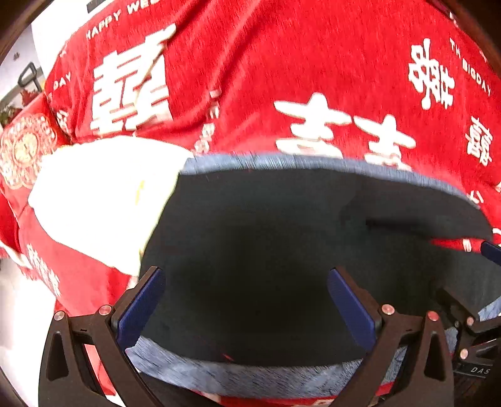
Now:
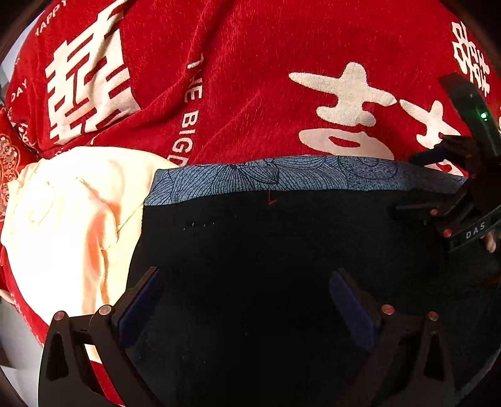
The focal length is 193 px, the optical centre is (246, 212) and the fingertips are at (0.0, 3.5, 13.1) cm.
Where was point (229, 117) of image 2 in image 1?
[234, 130]
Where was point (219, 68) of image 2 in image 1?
[230, 96]
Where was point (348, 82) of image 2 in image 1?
[313, 108]
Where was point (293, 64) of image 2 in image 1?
[278, 96]
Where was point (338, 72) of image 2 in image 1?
[306, 100]
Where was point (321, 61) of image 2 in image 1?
[296, 94]
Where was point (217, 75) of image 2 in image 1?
[228, 101]
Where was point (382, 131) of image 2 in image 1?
[337, 142]
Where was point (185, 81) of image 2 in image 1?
[207, 103]
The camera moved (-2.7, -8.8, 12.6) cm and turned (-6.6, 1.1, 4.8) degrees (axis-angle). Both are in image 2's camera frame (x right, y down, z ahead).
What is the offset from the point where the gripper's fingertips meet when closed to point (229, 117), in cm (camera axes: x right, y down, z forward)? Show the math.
Match in image 1: (234, 130)
Lens distortion: small
Corrected for the turn = (234, 130) rotated by (6.6, -1.1, -4.8) degrees = (221, 104)
Parallax in y = 104 - 117 = -13 px
Pixels from centre = 104 - 212 = -108 px
Depth = (focal length × move down - pixels from centre × move ahead) / parallax = (193 × (-8.8) - (-108) × 12.6) / (-13) = (-1698.4 - (-1360.8)) / (-13) = -337.6 / (-13) = 26.0 cm
Right of the camera ≈ -2.5 cm
Down from the camera ≈ -13.9 cm
From the fingertips = (right, down, depth) - fingertips = (-2.5, -13.9, 26.0) - (0.0, 3.5, 13.1) = (-2.5, -17.4, 12.9) cm
Between the fingers? no
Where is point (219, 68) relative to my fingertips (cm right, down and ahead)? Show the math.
Match in image 1: (230, 96)
Lens distortion: too large to triangulate
Estimated depth ≈ 22.4 cm
Right of the camera ≈ -4.0 cm
Down from the camera ≈ -21.2 cm
From the fingertips = (right, down, depth) - fingertips = (-4.0, -21.2, 22.4) - (0.0, 3.5, 13.1) = (-4.0, -24.7, 9.3) cm
Between the fingers? no
